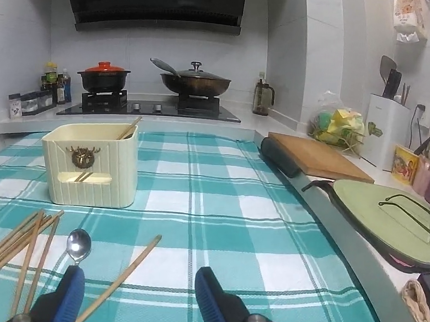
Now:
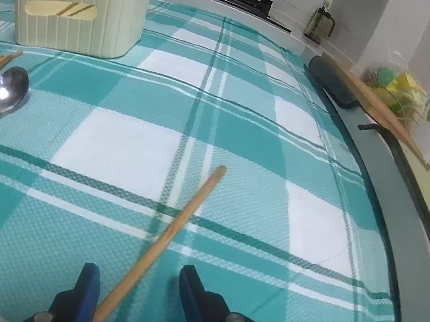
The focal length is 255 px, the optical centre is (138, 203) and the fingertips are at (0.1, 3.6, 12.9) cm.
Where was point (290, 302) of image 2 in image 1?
[273, 314]
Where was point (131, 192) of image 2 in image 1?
[172, 287]
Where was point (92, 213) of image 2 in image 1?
[157, 302]
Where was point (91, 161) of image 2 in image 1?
[145, 277]
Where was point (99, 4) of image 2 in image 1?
[112, 172]
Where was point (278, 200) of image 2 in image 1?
[253, 266]
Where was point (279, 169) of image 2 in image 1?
[249, 248]
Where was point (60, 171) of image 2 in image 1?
[132, 287]
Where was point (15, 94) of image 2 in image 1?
[83, 247]
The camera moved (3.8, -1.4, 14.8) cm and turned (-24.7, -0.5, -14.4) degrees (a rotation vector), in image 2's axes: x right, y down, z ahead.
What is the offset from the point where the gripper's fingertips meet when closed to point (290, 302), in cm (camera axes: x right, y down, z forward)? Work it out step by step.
Same point in image 1: (273, 314)
Lens distortion: too large to triangulate
Depth by eye ≈ 13.2 cm
Right of the camera ≈ 9.7 cm
Down from the camera ≈ 6.3 cm
From the fingertips = (right, down, depth) − fingertips = (9.7, 6.3, 13.2) − (0.1, 3.6, 12.9) = (9.6, 2.7, 0.3) cm
Between the fingers? no
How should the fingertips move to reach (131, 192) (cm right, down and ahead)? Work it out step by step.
Same point in image 1: (172, 287)
Lens distortion: small
Corrected for the turn = (172, 287) rotated by (24.7, 0.5, 14.4) degrees = (165, 181)
Shift in x = 165 − 131 = 34 px
Pixels from centre = 165 − 138 = 27 px
Depth = (focal length × move right − pixels from centre × move ahead) / shift = (255 × 3.8 − 27 × 14.8) / 34 = (969 − 399.6) / 34 = 569.4 / 34 = 16.7 cm
Right of the camera = (x − centre x) × depth / focal length = (131 − 138) × 16.7 / 255 = -0.5 cm
Down from the camera = (y − centre y) × depth / focal length = (192 − 203) × 16.7 / 255 = -0.7 cm
From the fingertips = (right, down, depth) − fingertips = (-0.5, -0.7, 16.7) − (0.1, 3.6, 12.9) = (-0.6, -4.3, 3.8) cm
Between the fingers? no
